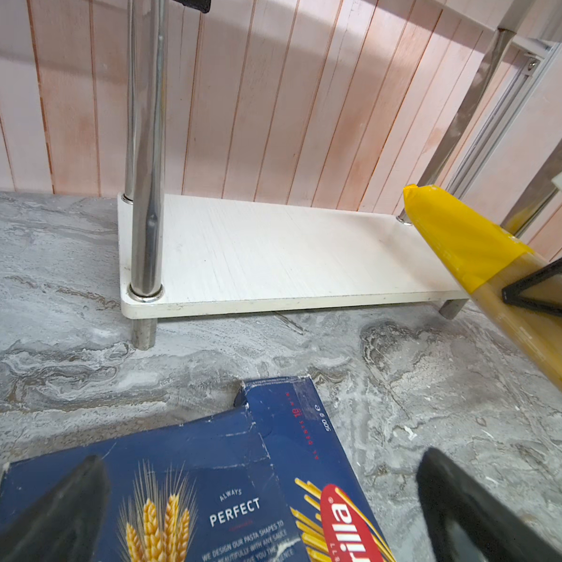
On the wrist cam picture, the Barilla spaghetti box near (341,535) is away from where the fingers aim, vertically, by 0.131 m down.
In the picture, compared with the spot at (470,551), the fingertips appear higher.
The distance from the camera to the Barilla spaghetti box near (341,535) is 0.197 m.
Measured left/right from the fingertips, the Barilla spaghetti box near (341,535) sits 0.049 m to the right.
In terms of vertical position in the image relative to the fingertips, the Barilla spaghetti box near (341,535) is further down.
